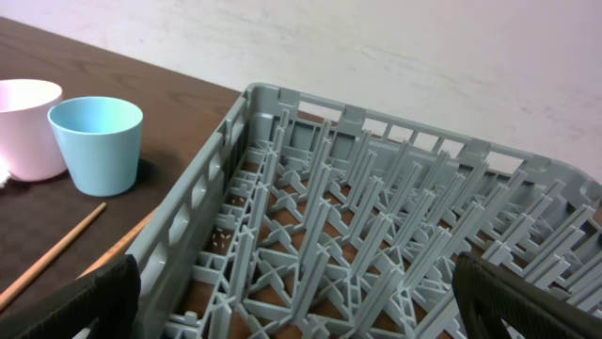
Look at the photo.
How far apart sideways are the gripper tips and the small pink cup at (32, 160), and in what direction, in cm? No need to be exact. Left 26 cm.
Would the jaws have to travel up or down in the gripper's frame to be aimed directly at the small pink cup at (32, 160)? Down.
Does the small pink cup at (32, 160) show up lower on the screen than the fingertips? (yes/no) No.
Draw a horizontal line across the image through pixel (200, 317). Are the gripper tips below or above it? Above.
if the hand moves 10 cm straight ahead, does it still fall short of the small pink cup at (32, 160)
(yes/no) Yes.
